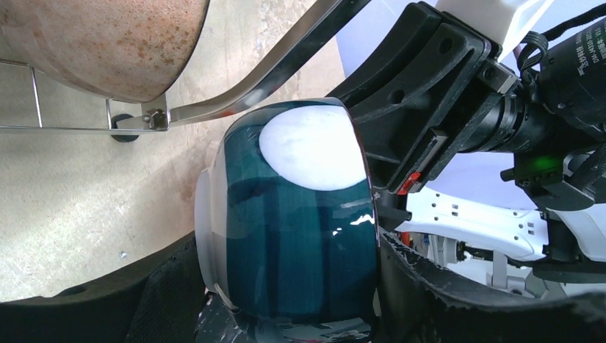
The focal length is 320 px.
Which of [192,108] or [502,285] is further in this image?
[502,285]

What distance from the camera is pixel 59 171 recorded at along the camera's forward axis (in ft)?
0.74

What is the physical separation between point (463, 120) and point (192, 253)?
149 mm

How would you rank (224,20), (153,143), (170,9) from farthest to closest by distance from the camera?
(224,20)
(153,143)
(170,9)

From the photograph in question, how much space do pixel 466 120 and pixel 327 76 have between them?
0.45m

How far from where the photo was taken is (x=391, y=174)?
0.19 m

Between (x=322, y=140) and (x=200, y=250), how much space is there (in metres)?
0.05

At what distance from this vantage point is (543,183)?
0.748ft

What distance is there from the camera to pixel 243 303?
88 millimetres

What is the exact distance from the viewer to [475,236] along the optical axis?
422mm

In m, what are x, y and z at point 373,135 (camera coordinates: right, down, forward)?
(0.041, -0.021, 0.182)

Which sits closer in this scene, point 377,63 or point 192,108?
point 377,63

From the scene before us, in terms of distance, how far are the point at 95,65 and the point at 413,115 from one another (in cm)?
15.7

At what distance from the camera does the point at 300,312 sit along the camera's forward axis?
0.09 m

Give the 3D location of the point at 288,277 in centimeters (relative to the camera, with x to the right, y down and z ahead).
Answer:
(-0.4, 2.9, 8.5)

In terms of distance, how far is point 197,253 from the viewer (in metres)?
0.10

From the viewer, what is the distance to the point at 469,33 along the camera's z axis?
0.497ft

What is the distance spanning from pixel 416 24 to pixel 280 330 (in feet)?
0.52

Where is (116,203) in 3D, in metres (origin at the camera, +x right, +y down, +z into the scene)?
(-0.153, 0.027, 0.259)

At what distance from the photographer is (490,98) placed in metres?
0.16

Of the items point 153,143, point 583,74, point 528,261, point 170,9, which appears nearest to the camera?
point 170,9

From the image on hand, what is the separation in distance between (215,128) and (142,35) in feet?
0.72

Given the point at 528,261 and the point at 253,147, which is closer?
the point at 253,147
